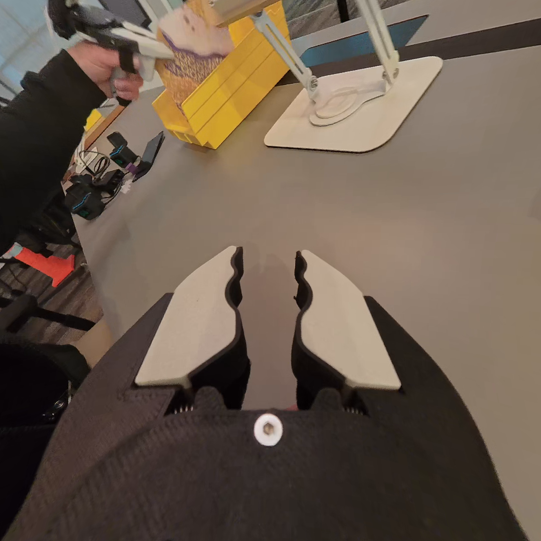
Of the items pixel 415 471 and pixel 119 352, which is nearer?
pixel 415 471

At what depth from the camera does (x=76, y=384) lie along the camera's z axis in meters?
0.324

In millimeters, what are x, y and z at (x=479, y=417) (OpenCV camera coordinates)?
(126, 89, 143)

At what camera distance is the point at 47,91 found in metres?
0.388

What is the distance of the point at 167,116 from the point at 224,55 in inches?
9.15

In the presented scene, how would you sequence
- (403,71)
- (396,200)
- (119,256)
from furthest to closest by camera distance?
(119,256) → (403,71) → (396,200)

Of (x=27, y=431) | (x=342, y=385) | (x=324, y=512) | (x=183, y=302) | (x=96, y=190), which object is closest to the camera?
(x=324, y=512)

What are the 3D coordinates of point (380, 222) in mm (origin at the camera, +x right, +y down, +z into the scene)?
(110, -49, 235)

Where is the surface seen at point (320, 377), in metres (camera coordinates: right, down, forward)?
(0.015, 0.031, 0.068)

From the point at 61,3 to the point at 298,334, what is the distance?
597 mm

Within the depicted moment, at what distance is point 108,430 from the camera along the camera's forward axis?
2.04 inches

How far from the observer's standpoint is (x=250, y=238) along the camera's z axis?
318mm

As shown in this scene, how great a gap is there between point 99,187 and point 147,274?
0.619 m

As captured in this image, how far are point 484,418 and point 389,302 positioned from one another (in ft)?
0.288

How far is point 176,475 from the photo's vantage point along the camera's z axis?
0.140ft

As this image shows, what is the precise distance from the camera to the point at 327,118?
34.8 cm

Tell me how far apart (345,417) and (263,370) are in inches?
7.16

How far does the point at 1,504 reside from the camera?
0.214 metres

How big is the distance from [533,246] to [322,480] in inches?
8.85

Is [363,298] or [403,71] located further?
[403,71]

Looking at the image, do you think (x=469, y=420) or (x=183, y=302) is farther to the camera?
(x=183, y=302)

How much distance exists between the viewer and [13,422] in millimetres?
264

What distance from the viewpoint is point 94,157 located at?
3.982 feet
